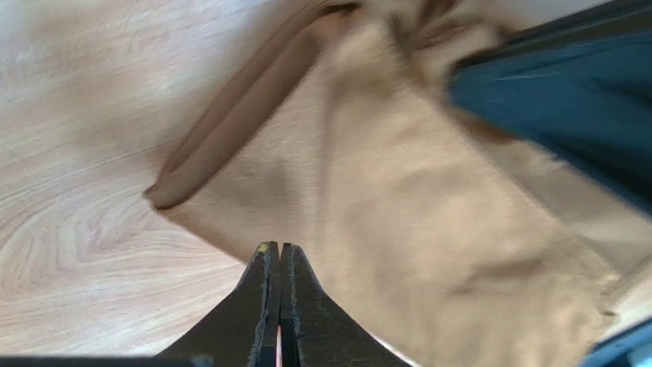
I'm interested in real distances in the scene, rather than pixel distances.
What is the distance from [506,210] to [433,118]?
6.7 cm

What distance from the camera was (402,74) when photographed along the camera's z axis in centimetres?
18.4

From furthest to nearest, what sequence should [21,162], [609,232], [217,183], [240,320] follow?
[609,232] > [217,183] > [21,162] > [240,320]

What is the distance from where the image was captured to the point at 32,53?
13.9cm

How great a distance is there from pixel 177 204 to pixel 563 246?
18.6 cm

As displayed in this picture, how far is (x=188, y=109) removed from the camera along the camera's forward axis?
0.164 m

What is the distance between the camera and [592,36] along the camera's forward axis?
140 millimetres

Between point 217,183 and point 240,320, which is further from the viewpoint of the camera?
point 217,183

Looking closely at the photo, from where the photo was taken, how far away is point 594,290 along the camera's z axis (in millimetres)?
292

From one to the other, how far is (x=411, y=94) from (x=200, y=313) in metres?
0.109

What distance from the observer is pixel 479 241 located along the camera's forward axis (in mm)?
246

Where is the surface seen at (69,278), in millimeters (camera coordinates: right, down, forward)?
(-83, 31, 172)

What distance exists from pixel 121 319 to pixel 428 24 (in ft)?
0.473

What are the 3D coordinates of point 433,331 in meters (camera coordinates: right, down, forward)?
(0.050, 0.070, 0.265)

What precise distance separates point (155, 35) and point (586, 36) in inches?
4.42

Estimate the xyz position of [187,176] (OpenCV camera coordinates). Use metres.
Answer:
(-0.044, -0.002, 0.171)

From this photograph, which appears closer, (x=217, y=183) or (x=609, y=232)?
(x=217, y=183)

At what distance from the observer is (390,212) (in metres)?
0.218

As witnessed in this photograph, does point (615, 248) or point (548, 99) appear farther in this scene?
point (615, 248)

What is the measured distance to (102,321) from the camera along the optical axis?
18.4 centimetres

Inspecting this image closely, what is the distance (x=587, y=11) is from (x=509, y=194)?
0.100 meters

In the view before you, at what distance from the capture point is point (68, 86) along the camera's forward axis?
146mm

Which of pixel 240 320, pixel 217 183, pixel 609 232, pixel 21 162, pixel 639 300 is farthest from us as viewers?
pixel 639 300
